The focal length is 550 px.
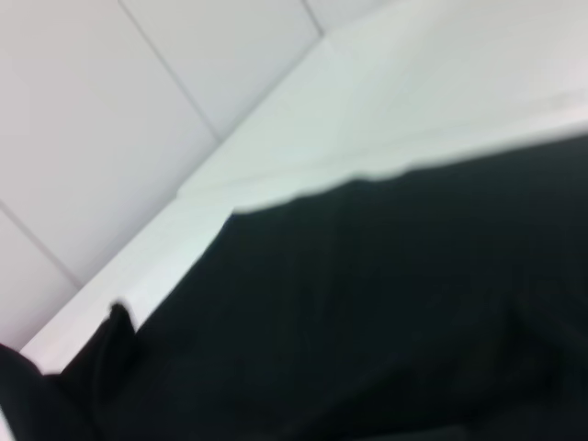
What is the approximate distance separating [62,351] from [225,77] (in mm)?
664

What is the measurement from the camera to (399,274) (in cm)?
44.2

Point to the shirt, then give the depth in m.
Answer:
(367,312), 0.427 m

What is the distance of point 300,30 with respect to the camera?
1.319 metres

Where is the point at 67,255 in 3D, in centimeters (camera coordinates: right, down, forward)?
(-40.6, 5.9, 98.3)

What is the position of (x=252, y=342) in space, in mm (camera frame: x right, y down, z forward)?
(-41, 104, 485)

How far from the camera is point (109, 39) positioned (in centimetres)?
102.4

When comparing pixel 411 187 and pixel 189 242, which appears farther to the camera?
pixel 189 242

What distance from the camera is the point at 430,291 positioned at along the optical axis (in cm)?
40.5

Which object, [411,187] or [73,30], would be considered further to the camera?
[73,30]

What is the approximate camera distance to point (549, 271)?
35.6 centimetres

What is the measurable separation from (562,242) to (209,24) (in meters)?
0.964

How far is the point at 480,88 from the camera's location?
62.2 cm

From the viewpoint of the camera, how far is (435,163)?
55.0cm

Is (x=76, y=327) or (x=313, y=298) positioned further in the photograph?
(x=76, y=327)

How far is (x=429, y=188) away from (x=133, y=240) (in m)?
0.621

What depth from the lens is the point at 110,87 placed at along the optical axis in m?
1.027

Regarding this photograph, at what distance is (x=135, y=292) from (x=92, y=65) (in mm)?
470
